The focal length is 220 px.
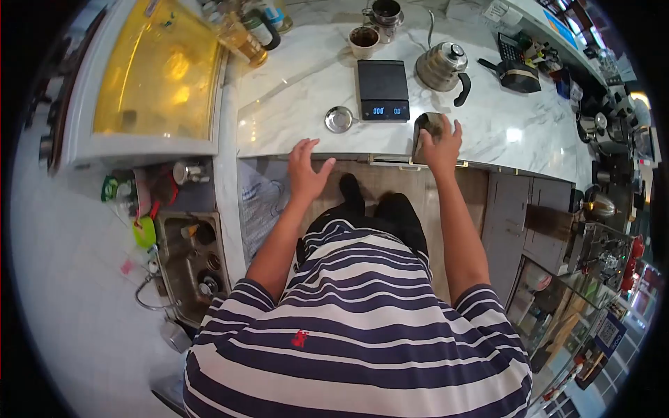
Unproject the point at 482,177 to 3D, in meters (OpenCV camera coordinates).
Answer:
(1.058, -0.293, 1.310)

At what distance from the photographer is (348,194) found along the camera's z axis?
54.76 inches

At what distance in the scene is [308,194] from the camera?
18.67 inches

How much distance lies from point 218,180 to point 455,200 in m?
0.66

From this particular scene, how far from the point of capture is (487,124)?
0.50 meters

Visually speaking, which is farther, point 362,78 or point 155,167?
point 155,167

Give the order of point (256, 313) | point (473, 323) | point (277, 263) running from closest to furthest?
1. point (473, 323)
2. point (256, 313)
3. point (277, 263)

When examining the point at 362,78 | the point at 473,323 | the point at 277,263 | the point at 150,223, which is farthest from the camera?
the point at 150,223

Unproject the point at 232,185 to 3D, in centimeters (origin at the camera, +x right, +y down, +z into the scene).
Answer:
(-32.9, -9.6, 59.7)

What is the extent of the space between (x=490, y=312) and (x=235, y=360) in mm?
350

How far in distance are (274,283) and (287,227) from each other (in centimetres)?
12.6

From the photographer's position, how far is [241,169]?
2.020ft

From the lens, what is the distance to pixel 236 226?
618 mm

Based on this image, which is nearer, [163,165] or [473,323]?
[473,323]

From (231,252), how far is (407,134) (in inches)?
25.73

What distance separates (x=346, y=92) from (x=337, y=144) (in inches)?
6.09

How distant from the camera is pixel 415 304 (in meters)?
0.26

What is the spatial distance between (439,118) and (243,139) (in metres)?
0.55

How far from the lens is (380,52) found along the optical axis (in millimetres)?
476

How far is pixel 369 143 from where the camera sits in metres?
0.56

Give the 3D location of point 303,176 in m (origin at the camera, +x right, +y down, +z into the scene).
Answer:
(-0.081, -0.091, 0.471)

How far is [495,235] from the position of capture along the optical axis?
3.873ft

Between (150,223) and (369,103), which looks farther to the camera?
(150,223)
